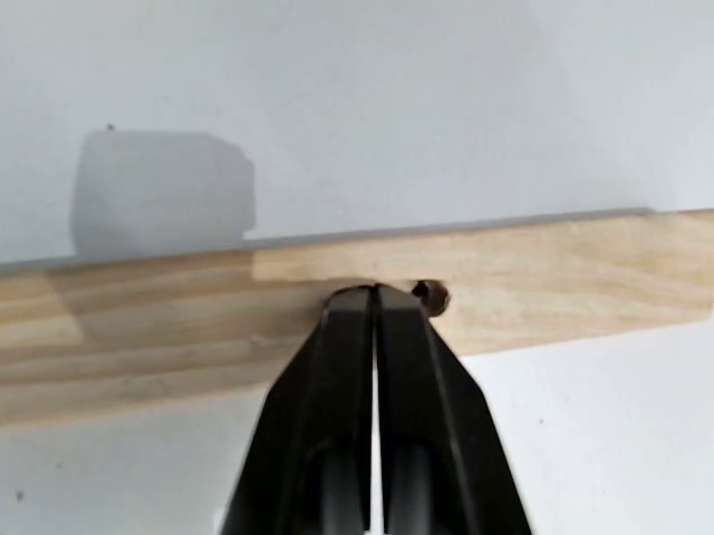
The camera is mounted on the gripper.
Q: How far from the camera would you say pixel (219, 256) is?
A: Approximately 0.093 m.
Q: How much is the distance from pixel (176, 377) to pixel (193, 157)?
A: Approximately 0.061 m.
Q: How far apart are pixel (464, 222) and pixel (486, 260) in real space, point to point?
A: Approximately 0.014 m.
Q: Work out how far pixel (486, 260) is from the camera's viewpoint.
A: Approximately 0.108 m.
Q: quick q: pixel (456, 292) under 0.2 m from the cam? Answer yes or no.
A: Yes.
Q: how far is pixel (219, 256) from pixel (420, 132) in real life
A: Approximately 0.072 m.
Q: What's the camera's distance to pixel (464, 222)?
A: Approximately 0.109 m.
